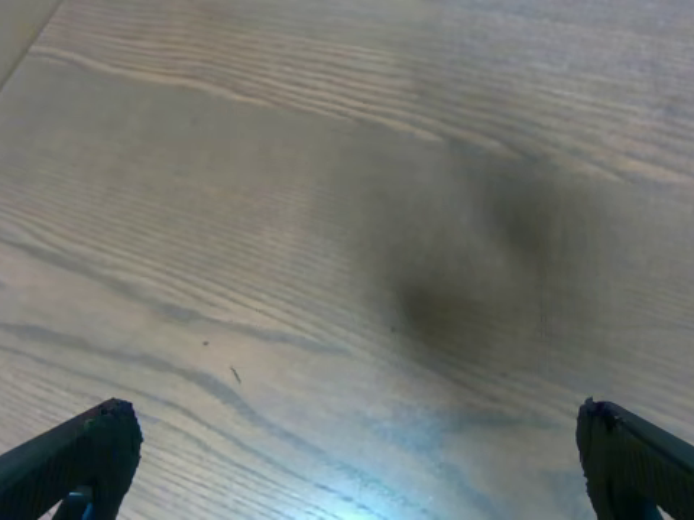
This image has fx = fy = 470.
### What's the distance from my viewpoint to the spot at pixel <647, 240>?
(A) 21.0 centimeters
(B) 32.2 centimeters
B

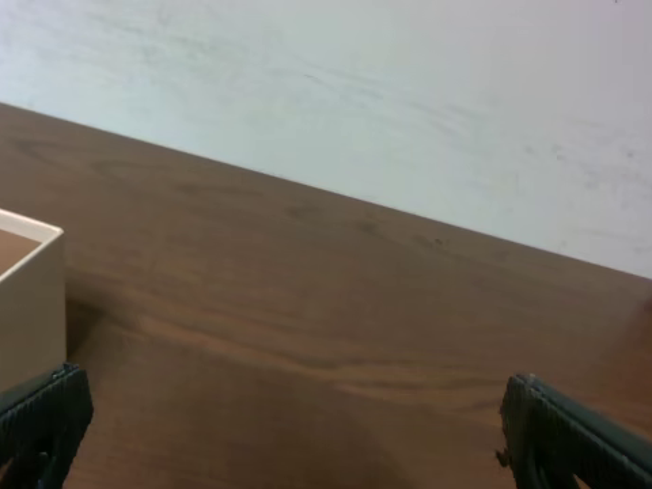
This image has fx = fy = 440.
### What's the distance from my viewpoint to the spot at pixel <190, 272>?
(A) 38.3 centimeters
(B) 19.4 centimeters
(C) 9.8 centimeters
A

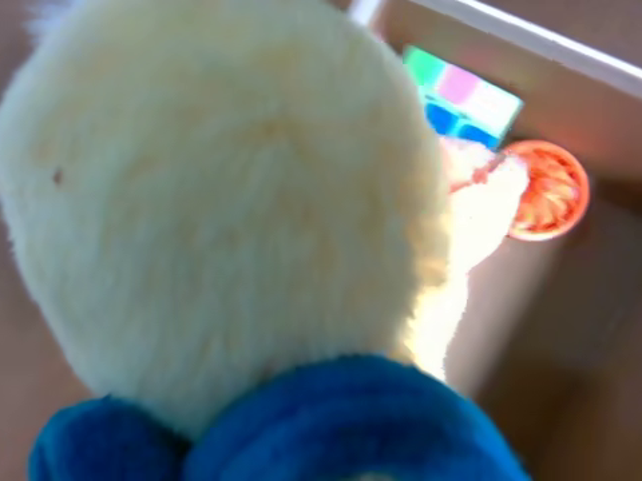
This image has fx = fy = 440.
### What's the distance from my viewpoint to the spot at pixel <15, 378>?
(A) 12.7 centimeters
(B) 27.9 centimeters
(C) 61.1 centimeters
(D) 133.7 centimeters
B

